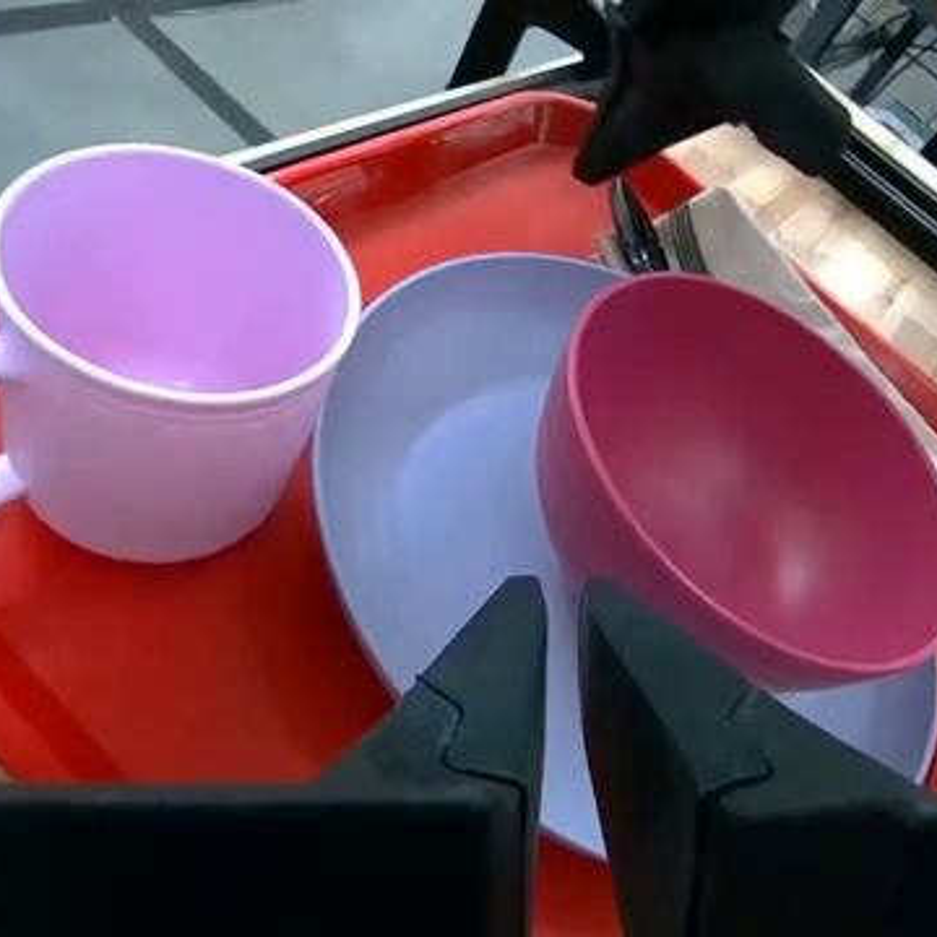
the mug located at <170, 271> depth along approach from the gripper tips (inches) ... 6.2
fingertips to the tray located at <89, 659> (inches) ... 7.0
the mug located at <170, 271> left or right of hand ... left
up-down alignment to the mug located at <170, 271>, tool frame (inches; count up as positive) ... 1.1
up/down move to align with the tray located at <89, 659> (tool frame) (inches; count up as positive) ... -2.9
